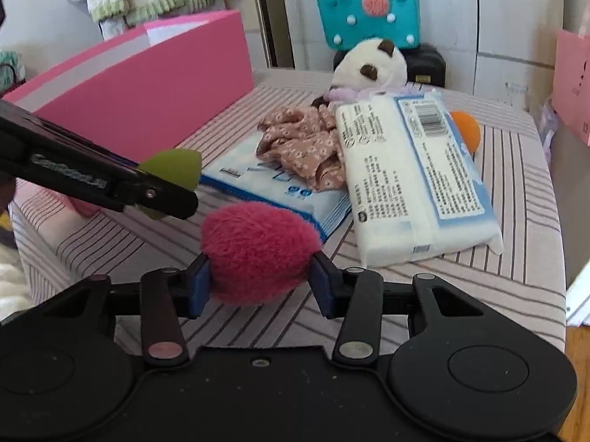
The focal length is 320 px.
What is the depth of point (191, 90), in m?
0.333
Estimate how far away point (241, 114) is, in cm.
36.9
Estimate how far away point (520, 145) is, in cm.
24.1
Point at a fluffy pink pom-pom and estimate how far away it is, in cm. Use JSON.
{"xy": [258, 246], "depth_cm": 13.1}
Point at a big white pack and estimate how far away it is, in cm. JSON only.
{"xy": [417, 191], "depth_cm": 18.2}
